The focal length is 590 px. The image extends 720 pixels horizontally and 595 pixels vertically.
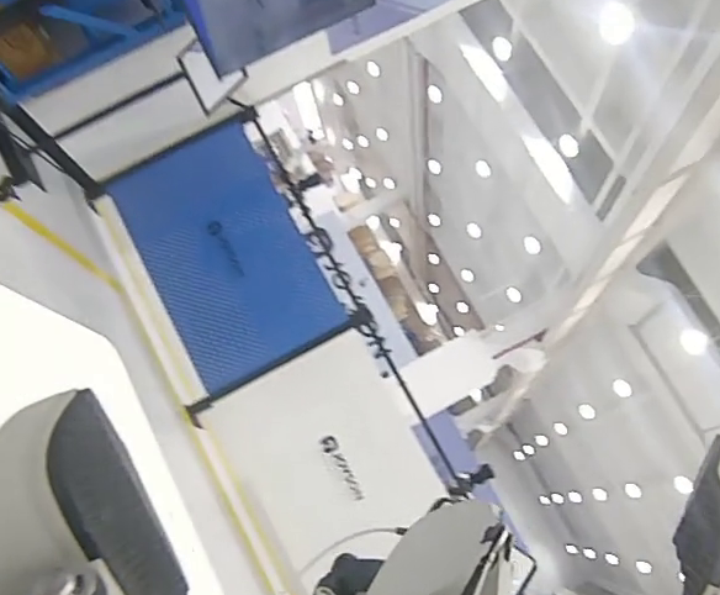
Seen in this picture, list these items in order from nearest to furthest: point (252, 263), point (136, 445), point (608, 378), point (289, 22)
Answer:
point (136, 445), point (289, 22), point (252, 263), point (608, 378)

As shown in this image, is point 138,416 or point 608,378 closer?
point 138,416

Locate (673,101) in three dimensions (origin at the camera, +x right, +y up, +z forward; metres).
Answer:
(3.425, 2.152, 6.532)

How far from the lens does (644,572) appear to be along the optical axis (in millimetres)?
8255

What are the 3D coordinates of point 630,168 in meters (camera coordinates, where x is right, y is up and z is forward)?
(3.340, 1.607, 7.344)

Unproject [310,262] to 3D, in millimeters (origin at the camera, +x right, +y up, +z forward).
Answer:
(-291, 200, 3675)

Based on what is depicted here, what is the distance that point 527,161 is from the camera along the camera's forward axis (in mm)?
8272

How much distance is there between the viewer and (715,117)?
6501 mm

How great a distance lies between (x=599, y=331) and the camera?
8737 millimetres

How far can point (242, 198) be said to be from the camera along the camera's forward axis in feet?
12.58

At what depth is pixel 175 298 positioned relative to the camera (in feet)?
12.17

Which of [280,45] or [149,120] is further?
[149,120]

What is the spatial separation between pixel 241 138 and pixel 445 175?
5983 millimetres

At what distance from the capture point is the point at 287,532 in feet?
10.82

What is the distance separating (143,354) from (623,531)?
825.8cm

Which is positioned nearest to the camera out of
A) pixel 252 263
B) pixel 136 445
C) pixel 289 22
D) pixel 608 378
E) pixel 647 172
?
pixel 136 445

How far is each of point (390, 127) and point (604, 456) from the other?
613.7 centimetres

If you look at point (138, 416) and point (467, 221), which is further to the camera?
point (467, 221)

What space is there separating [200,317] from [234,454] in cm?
84.1

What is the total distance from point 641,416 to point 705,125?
4151 millimetres

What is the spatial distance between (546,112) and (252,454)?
648.3 centimetres

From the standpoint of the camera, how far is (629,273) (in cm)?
825.0

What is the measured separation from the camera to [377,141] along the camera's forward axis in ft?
31.17
